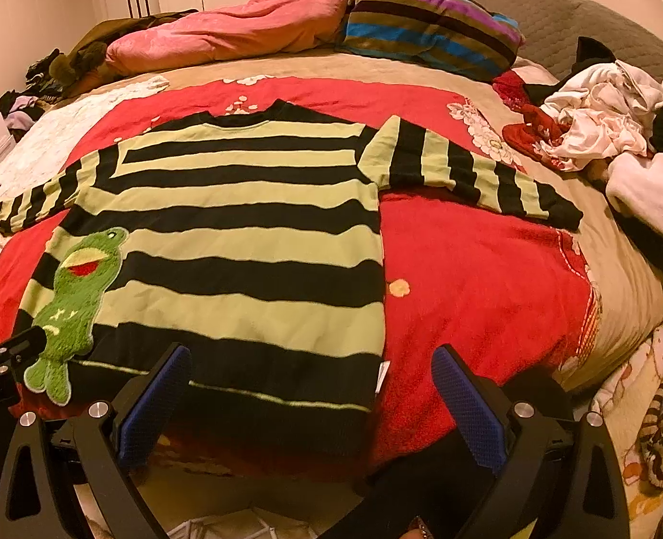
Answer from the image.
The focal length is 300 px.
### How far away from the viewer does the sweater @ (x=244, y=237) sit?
Roughly 285 millimetres.

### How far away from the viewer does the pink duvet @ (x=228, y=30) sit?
Roughly 651 millimetres.

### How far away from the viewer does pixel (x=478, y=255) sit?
Roughly 290 millimetres.

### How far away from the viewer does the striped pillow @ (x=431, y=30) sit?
Roughly 674 millimetres.

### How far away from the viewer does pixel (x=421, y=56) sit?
Roughly 765 millimetres.

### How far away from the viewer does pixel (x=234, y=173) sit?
Roughly 353 millimetres.

